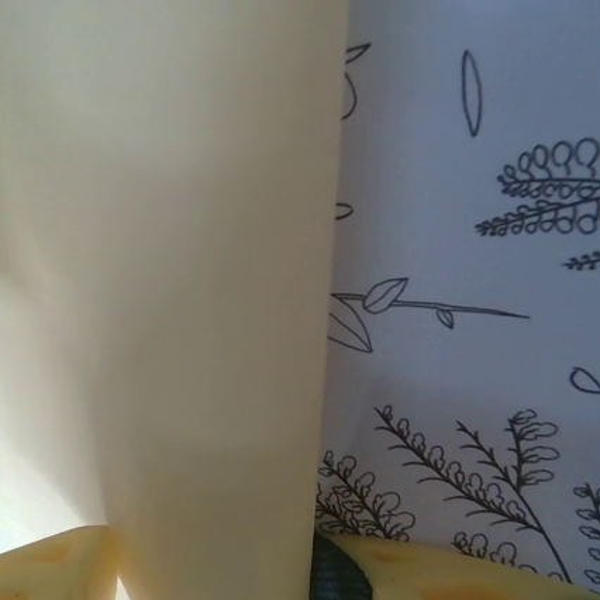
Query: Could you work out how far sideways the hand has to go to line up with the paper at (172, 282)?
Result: 0.8 cm left
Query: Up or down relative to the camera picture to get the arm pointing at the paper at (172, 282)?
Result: up
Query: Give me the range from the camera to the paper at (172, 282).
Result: ~7.7 cm
